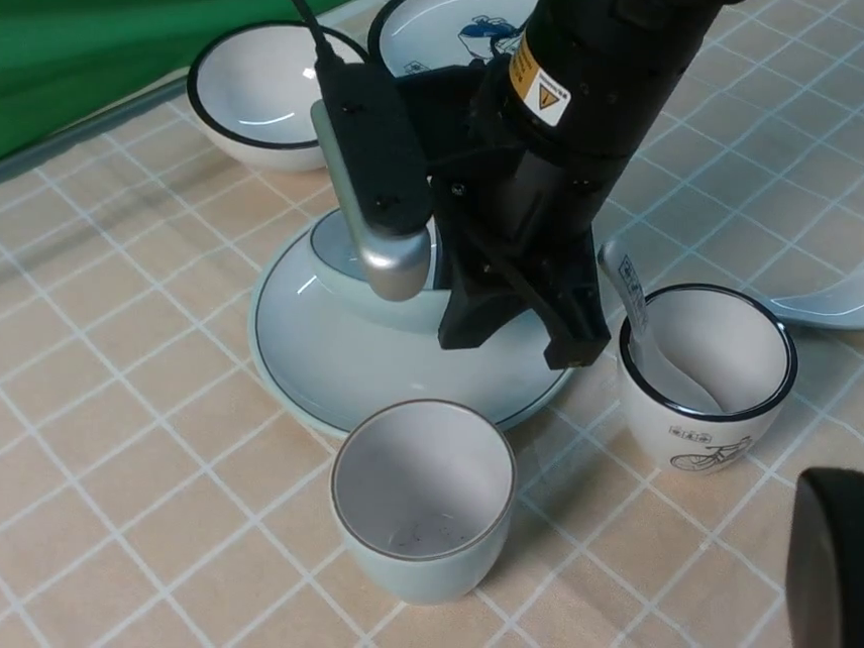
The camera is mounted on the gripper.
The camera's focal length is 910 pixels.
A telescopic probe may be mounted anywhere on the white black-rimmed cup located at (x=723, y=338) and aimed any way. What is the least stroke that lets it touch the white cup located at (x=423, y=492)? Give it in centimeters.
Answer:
6
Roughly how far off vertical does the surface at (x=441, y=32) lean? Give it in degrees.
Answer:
81
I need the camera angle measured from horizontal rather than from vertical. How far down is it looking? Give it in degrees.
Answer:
50
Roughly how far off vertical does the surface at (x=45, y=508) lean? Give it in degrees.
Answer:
90
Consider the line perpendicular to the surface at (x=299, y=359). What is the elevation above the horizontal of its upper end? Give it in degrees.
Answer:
75
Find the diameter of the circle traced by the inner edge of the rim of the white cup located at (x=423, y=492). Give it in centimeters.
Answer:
7
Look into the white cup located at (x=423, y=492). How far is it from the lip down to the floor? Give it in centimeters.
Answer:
7
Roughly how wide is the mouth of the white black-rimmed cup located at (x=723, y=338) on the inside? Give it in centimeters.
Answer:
7
